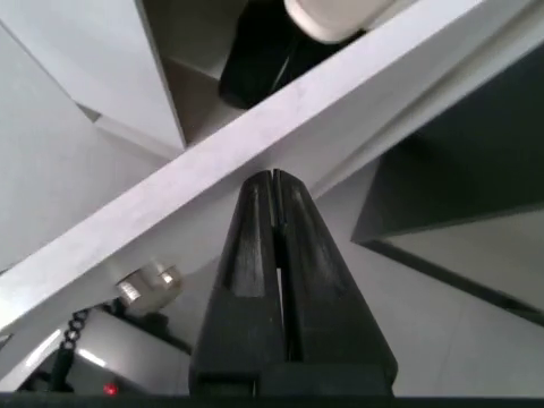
How much is the distance from the surface at (144,371) to the surface at (136,353)? A rough figure will do. 2 inches
How far is the surface at (2,155) to the surface at (18,122)? A rough figure will do. 4 inches
From where this photo was taken, how far away is the surface at (206,124)? A rough figure will do. 31 inches
How far does the surface at (18,122) lie from the point of view of this shot? A rough figure will do. 35 inches
How far back from the lens is the surface at (2,155)? A rough figure will do. 34 inches
Find the distance between the surface at (158,146) and the camera. A rough figure will do. 35 inches
